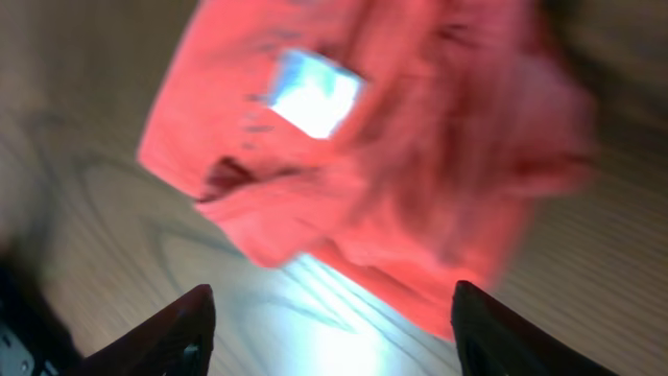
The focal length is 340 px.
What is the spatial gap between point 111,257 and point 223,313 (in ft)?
0.432

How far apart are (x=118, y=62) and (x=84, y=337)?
0.860 ft

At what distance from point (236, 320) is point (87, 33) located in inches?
11.46

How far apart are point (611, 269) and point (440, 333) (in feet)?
0.296

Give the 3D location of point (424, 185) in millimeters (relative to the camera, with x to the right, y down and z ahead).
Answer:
(48, -1, 174)

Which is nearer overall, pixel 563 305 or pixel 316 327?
pixel 563 305

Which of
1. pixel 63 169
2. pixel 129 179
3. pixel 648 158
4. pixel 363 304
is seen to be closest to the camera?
pixel 648 158

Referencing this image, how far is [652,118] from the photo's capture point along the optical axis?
0.511 feet

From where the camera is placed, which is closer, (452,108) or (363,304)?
(452,108)

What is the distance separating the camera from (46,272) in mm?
345

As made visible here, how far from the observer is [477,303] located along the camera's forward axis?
0.082 meters

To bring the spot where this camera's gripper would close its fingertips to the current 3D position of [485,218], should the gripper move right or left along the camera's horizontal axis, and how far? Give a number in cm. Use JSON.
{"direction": "right", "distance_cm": 8.0}

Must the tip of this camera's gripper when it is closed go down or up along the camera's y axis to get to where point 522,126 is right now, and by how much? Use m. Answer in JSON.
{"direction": "up", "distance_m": 0.064}

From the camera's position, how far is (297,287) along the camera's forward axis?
231 millimetres

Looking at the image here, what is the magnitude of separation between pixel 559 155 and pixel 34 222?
463 mm

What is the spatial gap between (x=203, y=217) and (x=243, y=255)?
0.046 meters

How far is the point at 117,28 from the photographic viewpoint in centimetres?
29.3

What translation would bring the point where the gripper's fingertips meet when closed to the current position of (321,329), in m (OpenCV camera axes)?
(-0.006, 0.060, 0.130)

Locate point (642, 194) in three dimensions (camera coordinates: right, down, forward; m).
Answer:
(0.147, 0.004, 0.158)

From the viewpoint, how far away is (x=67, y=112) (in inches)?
12.73

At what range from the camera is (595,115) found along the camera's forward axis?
0.538 feet

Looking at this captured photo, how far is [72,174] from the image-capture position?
0.323m

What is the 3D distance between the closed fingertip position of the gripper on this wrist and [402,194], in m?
0.093

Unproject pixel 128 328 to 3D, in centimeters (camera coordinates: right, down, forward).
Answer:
(-18.0, 12.6, 29.9)

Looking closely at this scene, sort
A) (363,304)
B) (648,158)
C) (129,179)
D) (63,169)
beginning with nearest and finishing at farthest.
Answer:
(648,158) → (363,304) → (129,179) → (63,169)

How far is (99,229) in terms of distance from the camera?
0.310 metres

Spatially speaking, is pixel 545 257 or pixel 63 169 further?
pixel 63 169
